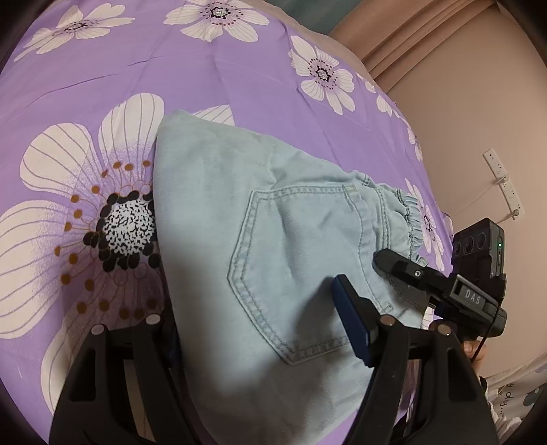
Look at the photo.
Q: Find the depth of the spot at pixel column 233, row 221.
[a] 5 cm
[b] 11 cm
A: b
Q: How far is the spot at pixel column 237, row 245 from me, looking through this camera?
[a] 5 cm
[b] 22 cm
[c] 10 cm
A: c
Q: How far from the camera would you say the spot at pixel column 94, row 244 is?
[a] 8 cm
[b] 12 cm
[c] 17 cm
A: a
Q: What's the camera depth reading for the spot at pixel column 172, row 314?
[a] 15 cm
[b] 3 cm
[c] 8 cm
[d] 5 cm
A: c
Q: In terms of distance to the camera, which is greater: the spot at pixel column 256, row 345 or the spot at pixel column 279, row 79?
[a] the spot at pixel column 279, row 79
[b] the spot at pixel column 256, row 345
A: a
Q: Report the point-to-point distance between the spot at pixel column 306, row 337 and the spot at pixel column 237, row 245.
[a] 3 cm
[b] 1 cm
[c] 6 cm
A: c
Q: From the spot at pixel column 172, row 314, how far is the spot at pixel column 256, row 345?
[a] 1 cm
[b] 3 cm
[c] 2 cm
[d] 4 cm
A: d
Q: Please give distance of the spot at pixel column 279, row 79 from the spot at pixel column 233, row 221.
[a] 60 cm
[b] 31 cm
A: b
